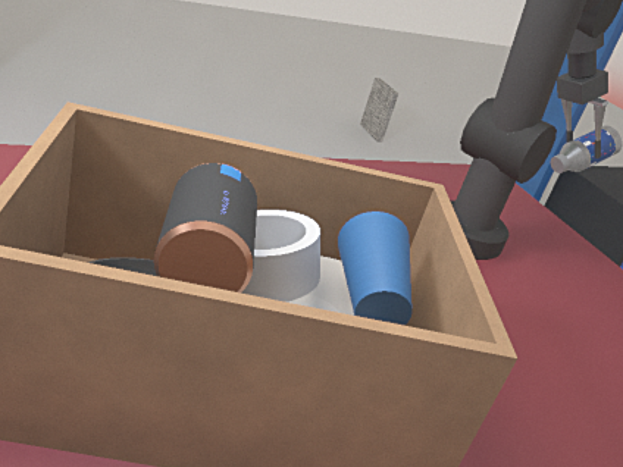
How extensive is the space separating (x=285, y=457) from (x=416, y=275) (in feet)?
0.792

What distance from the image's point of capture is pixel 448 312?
1.905 feet

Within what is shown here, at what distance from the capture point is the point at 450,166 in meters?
1.211

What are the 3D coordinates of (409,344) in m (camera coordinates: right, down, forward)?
(0.066, 0.075, 0.466)

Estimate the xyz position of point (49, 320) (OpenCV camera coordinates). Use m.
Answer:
(-0.176, 0.059, 0.448)

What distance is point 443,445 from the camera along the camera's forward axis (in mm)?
518

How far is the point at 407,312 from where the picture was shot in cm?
56.0

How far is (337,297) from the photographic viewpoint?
0.653m

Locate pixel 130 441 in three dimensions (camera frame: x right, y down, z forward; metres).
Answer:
(-0.137, 0.157, 0.509)

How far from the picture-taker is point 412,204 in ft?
2.277

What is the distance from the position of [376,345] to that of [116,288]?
0.178m

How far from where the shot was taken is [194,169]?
1.857ft

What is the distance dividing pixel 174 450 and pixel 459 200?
571mm

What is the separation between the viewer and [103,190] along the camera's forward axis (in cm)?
67.5

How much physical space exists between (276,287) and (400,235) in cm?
11.9

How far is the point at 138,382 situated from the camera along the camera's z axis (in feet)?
1.569
